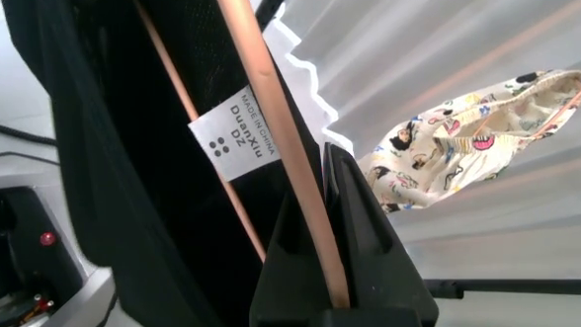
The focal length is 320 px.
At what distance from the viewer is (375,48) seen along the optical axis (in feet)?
3.98

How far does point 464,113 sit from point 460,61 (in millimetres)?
649

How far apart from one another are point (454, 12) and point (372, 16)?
0.31m

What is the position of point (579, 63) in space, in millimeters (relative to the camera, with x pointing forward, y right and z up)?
(780, 717, 248)

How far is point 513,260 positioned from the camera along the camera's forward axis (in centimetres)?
104.7

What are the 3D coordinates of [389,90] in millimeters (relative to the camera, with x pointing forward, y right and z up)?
(1214, 375, 277)

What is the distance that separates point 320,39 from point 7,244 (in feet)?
4.18

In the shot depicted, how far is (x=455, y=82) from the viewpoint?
1.02 m

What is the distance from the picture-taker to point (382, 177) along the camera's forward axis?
471mm

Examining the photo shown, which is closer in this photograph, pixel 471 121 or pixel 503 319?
pixel 471 121

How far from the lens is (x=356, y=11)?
48.99 inches

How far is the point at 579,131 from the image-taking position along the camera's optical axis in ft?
2.67

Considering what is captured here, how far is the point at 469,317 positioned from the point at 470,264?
0.24m

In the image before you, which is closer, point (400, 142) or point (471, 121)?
point (471, 121)

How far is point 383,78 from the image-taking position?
1228 mm

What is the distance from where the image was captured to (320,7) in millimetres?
1366

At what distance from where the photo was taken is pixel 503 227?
1.04 m

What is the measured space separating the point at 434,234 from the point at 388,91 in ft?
1.93

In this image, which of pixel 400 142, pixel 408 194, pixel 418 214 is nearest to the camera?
pixel 408 194

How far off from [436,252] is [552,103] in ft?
3.30

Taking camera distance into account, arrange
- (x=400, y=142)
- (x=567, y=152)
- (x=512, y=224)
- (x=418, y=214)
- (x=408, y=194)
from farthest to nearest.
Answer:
1. (x=418, y=214)
2. (x=512, y=224)
3. (x=567, y=152)
4. (x=400, y=142)
5. (x=408, y=194)

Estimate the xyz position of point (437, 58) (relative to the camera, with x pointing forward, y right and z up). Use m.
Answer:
(1.043, 0.480, 0.343)

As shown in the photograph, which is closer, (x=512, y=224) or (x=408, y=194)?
(x=408, y=194)
